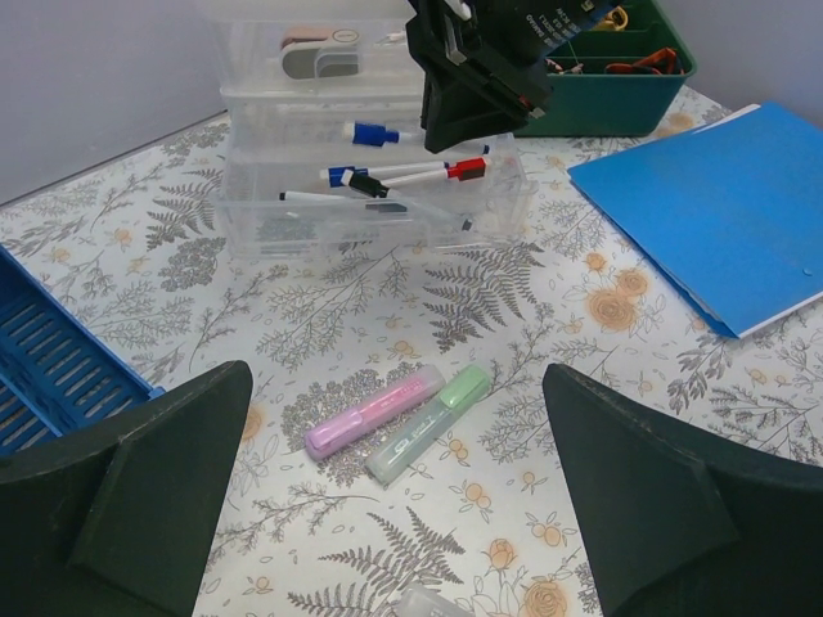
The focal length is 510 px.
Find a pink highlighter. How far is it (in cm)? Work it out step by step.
Position in the image: (406, 392)
Opposite edges: (308, 449), (440, 373)
Size in the image = √((440 − 308)² + (449 − 373)²) = 152 px
Real size ≈ 11.8 cm
Depth = focal length × real size ÷ size in the image = 510 × 11.8 ÷ 152 = 39.6 cm
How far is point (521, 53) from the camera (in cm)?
26.9
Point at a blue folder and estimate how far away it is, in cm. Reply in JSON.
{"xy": [722, 202], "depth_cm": 52.4}
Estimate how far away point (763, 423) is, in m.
0.400
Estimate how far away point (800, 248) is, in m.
0.484
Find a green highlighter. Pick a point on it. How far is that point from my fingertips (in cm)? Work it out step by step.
Where the fingertips would meet: at (396, 374), depth ≈ 14.9 cm
Green highlighter: at (467, 388), depth ≈ 39.4 cm
Ahead = object depth − fingertip depth = 39.4 − 14.9 = 24.5 cm
Right of the fingertips ≈ 5.3 cm
Down from the fingertips ≈ 4.1 cm
Total distance = √(ahead² + right² + down²) = √(24.5² + 5.3² + 4.1²) = 25.4 cm
